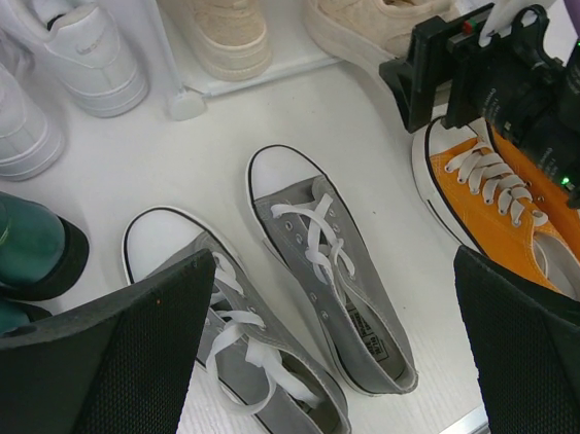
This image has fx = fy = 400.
Prompt: Viewing this photo upside down, on which side of the sneaker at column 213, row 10 does the cream fabric shoe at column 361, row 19 appear: left or right?
Response: Left.

Prompt: Suppose a check flags an error unless the sneaker sits right of the gripper from the camera's view. Would the check pass?
Response: No.

